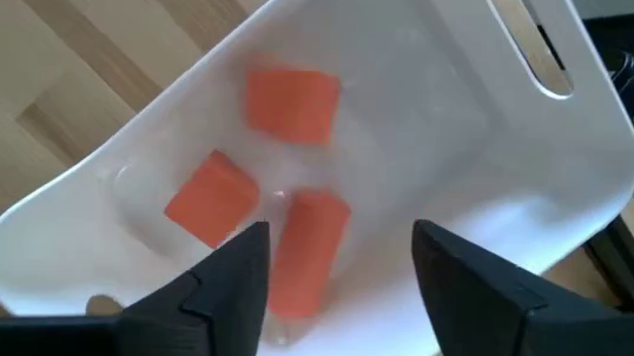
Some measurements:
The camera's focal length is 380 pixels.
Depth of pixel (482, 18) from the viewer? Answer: around 15.4 centimeters
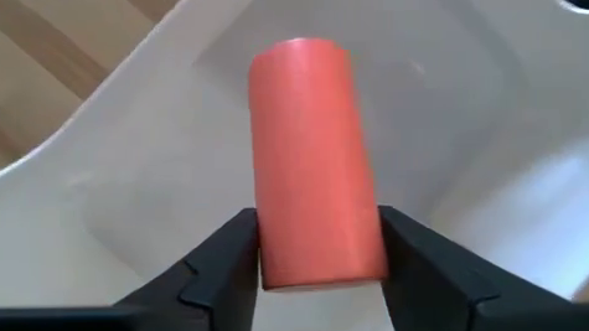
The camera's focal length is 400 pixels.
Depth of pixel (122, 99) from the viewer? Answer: around 12.1 centimeters
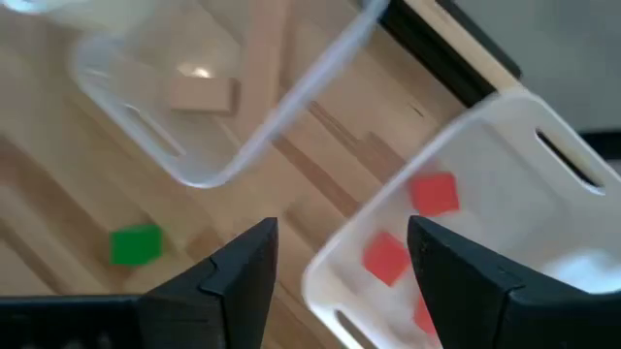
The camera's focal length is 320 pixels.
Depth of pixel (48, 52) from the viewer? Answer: around 30.1 centimeters
